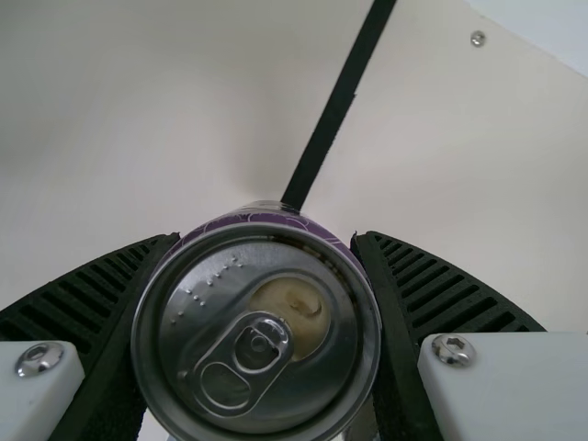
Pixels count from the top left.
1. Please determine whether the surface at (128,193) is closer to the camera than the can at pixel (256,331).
no
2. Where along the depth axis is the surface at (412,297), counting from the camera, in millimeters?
Close to 86 millimeters.
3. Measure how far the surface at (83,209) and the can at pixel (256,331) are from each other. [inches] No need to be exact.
Best guess: 10 inches.
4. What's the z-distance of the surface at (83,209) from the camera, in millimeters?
It's about 282 millimeters away.
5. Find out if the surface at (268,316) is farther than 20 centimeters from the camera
no
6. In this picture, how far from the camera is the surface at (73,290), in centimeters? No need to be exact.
The depth is 9 centimeters.
